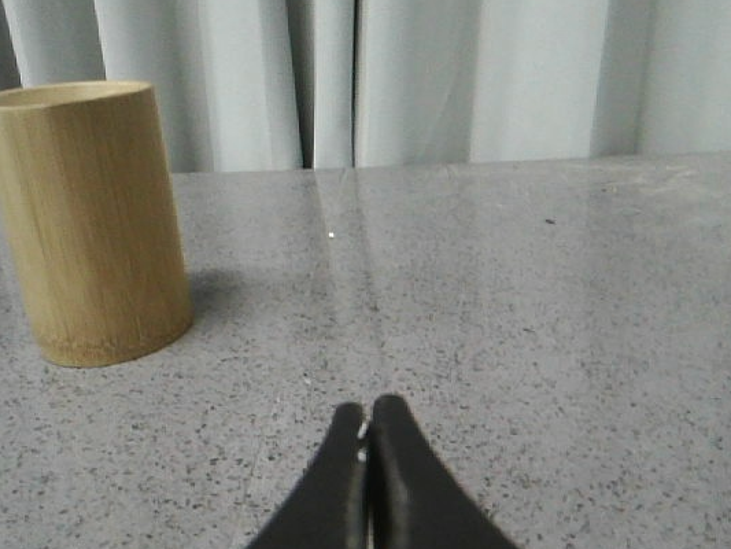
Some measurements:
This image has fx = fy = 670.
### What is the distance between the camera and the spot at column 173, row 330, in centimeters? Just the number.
35

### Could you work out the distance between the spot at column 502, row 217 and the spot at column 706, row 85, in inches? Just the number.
12

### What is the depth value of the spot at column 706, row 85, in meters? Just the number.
0.65

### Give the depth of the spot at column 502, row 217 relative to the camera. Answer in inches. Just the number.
20

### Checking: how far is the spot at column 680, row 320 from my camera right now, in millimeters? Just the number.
348

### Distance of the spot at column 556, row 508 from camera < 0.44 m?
yep

